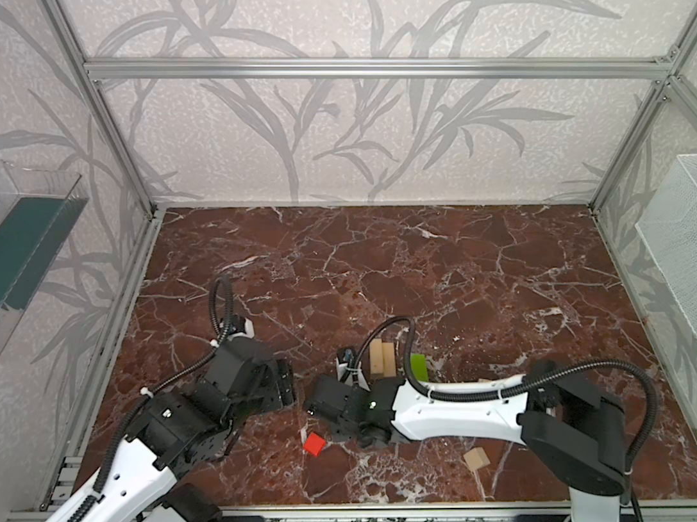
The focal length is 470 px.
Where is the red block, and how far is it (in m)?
(314, 443), 0.849 m
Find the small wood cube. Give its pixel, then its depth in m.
(477, 458), 0.826 m
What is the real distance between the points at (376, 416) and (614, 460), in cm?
27.7
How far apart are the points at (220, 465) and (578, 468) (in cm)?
60.5
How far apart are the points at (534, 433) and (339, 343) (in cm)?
56.0
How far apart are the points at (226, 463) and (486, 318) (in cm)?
59.7
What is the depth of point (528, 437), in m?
0.463
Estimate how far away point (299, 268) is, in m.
1.118
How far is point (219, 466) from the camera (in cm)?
82.9
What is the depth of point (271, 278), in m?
1.093
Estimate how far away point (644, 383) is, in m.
0.478
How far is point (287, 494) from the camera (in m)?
0.803
